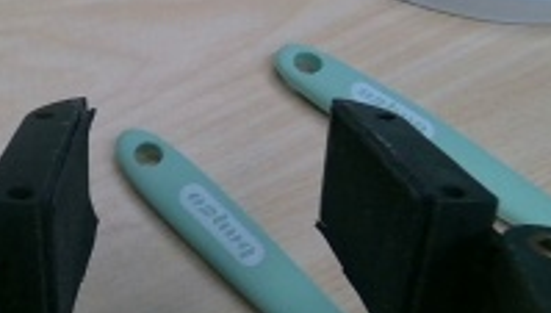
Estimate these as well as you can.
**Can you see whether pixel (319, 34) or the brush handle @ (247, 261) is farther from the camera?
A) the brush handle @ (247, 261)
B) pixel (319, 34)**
B)

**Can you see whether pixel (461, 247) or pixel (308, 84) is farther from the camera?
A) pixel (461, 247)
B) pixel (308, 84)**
B)

